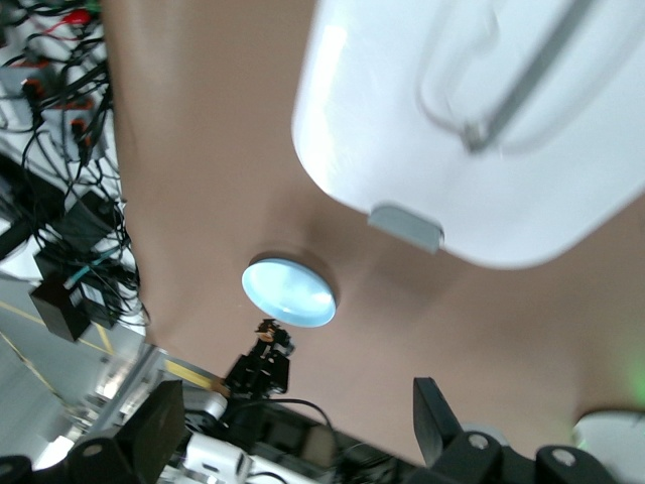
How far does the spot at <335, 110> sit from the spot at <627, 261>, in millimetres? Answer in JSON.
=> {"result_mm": 420}
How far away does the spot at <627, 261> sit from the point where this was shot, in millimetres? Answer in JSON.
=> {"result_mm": 467}
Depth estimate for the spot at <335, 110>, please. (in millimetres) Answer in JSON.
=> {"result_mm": 282}
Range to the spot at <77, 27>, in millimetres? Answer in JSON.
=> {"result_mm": 490}
